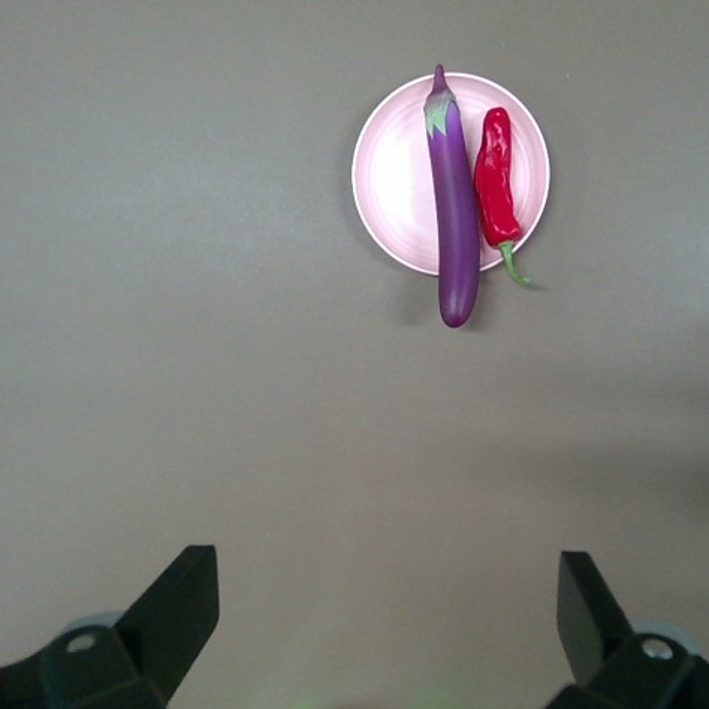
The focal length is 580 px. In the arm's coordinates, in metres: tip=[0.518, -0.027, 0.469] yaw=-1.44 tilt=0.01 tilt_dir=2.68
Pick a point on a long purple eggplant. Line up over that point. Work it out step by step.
Long purple eggplant: pixel (458, 217)
Spot straight below the gripper: (419, 379)
Error right in the picture ~ 0.041 m
Error up in the picture ~ 0.163 m
Picture right, in the arm's axes = (cos(yaw), sin(yaw)) = (cos(-1.44), sin(-1.44)) = (0.130, -0.991)
Picture up, in the arm's axes = (-sin(yaw), cos(yaw)) = (0.991, 0.130)
Move = error right * picture right + error up * picture up = 0.041 * (0.130, -0.991) + 0.163 * (0.991, 0.130) = (0.167, -0.019) m
Goal = tip + move = (0.518, -0.027) + (0.167, -0.019) = (0.685, -0.046) m
Length of the move = sqrt(0.167**2 + (-0.019)**2) = 0.168 m
Lined up before moving (within 0.02 m)? 0.168 >= 0.02, so no
